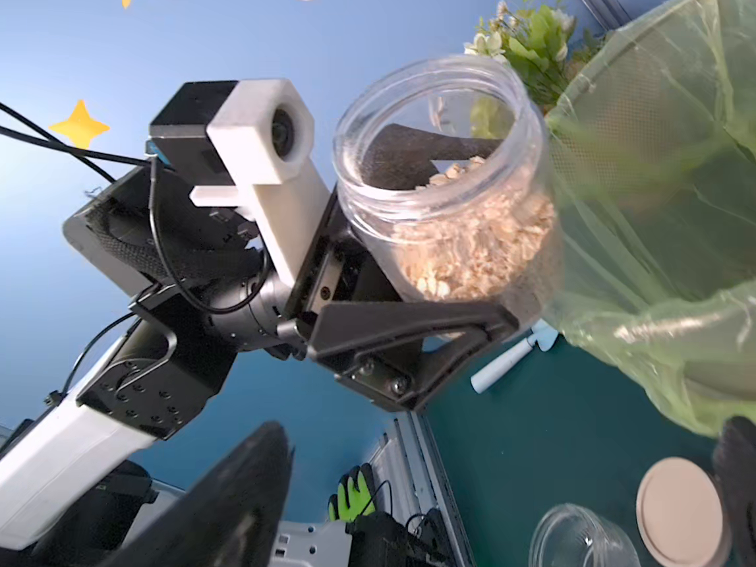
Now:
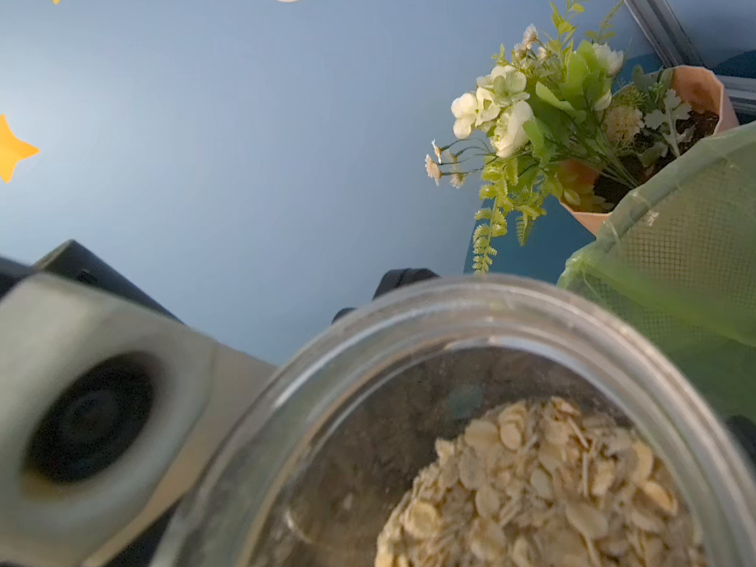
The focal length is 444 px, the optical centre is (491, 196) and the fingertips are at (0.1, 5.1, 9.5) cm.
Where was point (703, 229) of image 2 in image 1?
[629, 97]
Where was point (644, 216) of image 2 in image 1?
[587, 89]
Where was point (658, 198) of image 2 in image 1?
[595, 76]
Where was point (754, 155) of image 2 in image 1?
[651, 37]
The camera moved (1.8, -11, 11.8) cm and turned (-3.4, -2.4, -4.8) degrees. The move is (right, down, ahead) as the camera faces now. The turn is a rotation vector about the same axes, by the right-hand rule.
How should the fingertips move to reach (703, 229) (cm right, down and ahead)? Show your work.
Match in image 1: (629, 97)
Lens distortion: small, but non-square pixels can throw off triangulation
Depth by eye ≈ 25.2 cm
Right of the camera = (x − centre x) × depth / focal length = (703 − 491) × 25.2 / 444 = 12.0 cm
Down from the camera = (y − centre y) × depth / focal length = (229 − 196) × 25.2 / 444 = 1.9 cm
From the fingertips = (right, down, depth) − fingertips = (12.0, 1.9, 25.2) − (0.1, 5.1, 9.5) = (11.9, -3.2, 15.7) cm
Is that point where the fingertips would close? no
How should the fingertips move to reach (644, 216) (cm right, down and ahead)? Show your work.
Match in image 1: (587, 89)
Lens distortion: small, but non-square pixels can throw off triangulation
Depth by eye ≈ 25.1 cm
Right of the camera = (x − centre x) × depth / focal length = (644 − 491) × 25.1 / 444 = 8.6 cm
Down from the camera = (y − centre y) × depth / focal length = (216 − 196) × 25.1 / 444 = 1.1 cm
From the fingertips = (right, down, depth) − fingertips = (8.6, 1.1, 25.1) − (0.1, 5.1, 9.5) = (8.5, -4.0, 15.6) cm
Is that point where the fingertips would close? no
